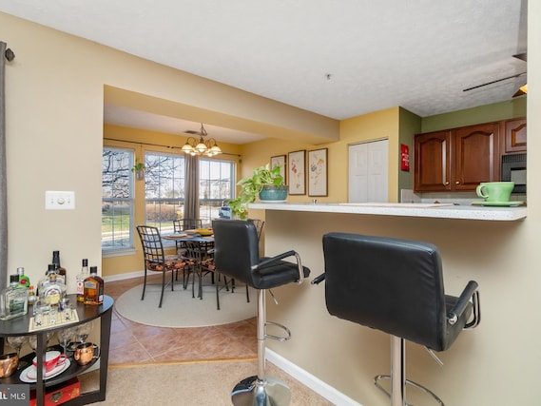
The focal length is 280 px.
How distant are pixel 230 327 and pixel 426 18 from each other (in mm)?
3062

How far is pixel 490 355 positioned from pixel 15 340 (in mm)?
2487

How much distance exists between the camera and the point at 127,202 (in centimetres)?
484

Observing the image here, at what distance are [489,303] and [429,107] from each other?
10.1 ft

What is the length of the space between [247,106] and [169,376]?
8.50ft

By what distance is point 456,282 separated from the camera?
130 cm

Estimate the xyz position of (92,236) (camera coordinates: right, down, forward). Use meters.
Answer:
(-1.32, 0.25, 2.05)

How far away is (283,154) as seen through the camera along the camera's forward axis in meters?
5.26

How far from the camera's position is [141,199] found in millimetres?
4894

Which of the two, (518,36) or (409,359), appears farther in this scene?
(518,36)

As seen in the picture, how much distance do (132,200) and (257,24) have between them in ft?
13.0

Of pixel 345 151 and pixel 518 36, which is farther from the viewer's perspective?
pixel 345 151

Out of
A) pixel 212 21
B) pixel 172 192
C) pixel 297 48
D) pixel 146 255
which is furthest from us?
pixel 172 192

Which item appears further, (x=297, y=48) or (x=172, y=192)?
(x=172, y=192)

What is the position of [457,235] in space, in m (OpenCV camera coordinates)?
(0.86, 0.15, 1.29)

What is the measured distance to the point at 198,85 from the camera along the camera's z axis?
2.66 m

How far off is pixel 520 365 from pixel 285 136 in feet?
10.7

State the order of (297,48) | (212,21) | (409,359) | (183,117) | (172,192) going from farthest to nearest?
1. (172,192)
2. (183,117)
3. (297,48)
4. (212,21)
5. (409,359)

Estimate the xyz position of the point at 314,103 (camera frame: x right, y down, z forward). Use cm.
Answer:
(53, -121, 338)

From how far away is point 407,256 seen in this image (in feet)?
2.80

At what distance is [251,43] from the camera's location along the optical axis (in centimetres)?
209

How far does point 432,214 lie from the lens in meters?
1.09

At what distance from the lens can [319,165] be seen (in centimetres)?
451
